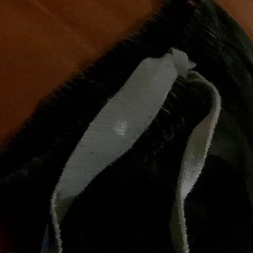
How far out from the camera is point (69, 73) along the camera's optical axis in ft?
0.511

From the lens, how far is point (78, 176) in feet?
0.355

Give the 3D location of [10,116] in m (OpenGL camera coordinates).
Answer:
(-0.069, 0.007, -0.127)

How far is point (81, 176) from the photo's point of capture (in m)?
0.109

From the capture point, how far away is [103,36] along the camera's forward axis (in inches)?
7.15

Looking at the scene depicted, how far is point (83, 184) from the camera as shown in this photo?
110 mm

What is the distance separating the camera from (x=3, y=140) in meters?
0.121

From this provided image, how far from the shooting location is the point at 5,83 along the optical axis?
0.132 metres

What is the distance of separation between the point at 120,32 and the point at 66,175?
0.139m

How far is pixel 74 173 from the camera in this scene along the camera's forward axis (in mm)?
107

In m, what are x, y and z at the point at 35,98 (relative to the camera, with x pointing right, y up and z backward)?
(-0.057, 0.019, -0.138)
